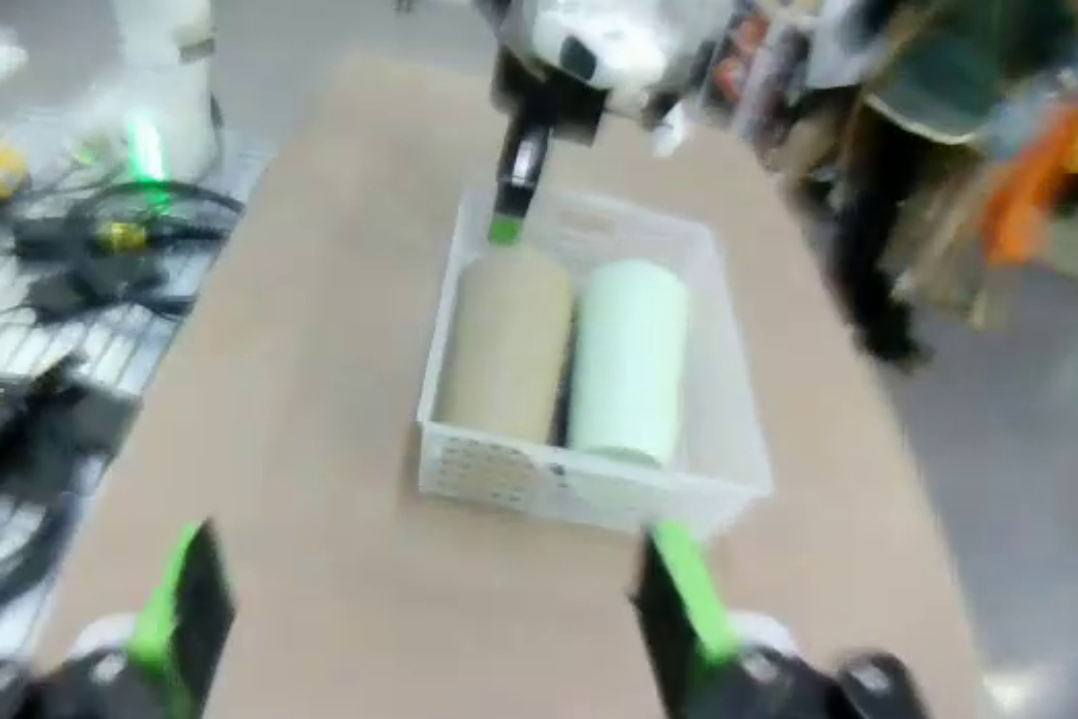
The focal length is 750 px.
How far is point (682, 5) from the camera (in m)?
3.70
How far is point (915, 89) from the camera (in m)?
1.48
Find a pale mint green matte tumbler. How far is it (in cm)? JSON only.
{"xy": [624, 412], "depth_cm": 43.4}
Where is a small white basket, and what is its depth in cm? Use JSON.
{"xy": [571, 486], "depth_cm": 42.2}
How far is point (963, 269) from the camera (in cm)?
265.8
